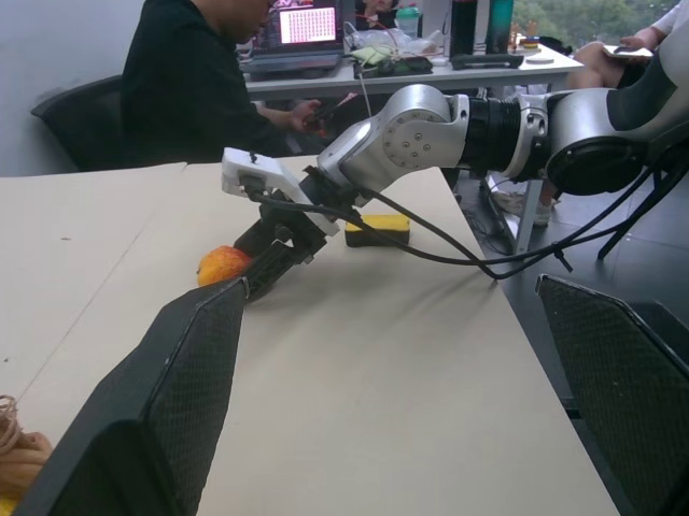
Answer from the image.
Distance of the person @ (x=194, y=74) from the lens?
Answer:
Its depth is about 0.864 m.
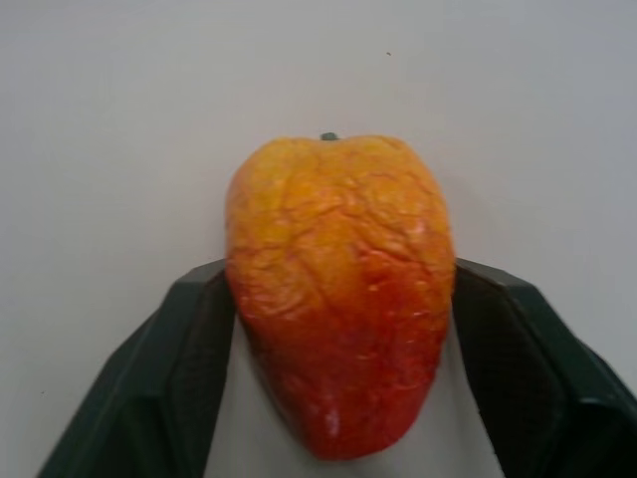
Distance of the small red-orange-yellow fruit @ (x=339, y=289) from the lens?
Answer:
Its depth is about 0.071 m.
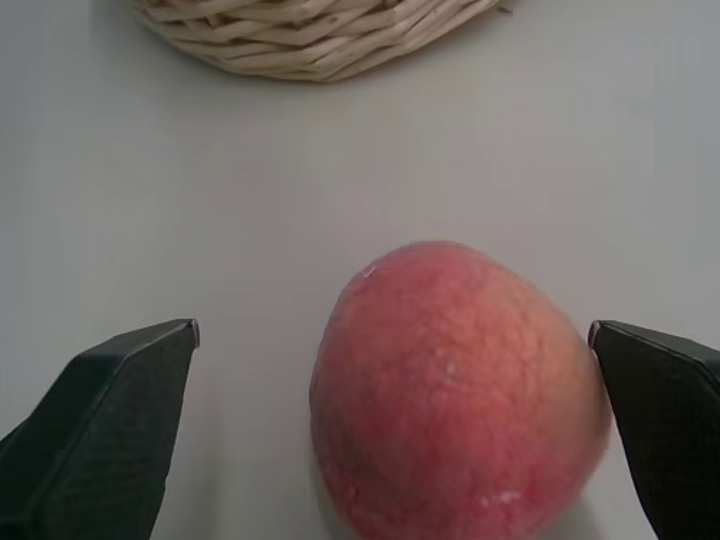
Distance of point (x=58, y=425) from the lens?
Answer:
Its depth is about 0.061 m.
